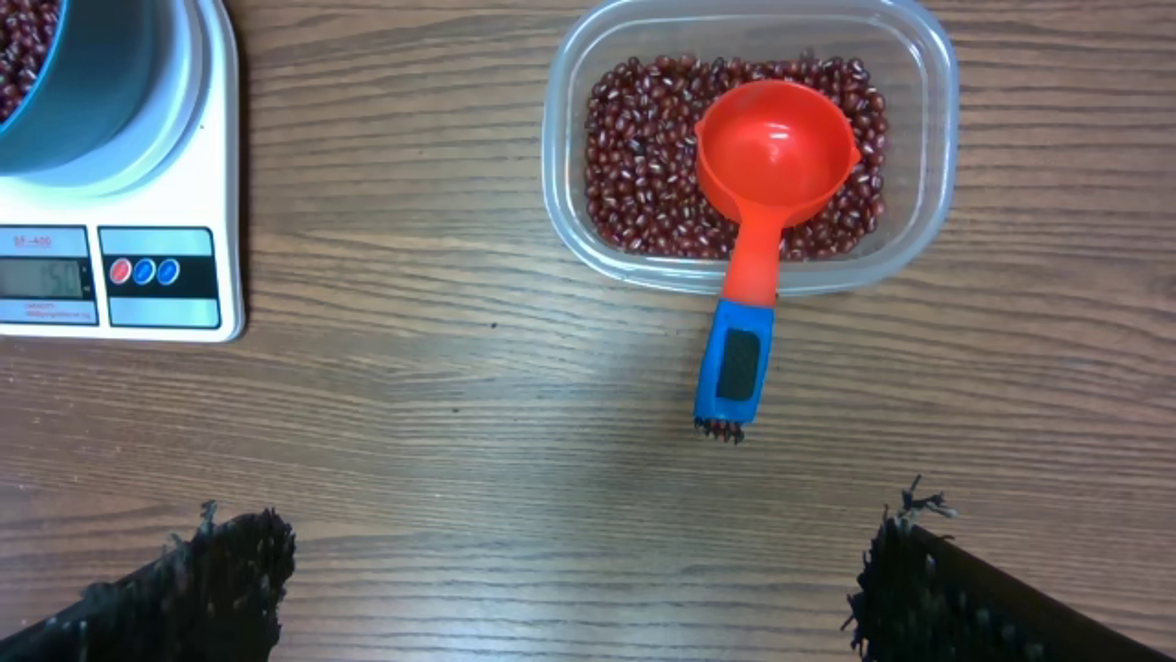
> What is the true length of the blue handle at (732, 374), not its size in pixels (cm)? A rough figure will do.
4
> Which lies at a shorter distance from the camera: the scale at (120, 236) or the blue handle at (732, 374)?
blue handle
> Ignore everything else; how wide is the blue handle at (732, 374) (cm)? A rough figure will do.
2
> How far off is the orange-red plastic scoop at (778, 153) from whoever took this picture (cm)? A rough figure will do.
27
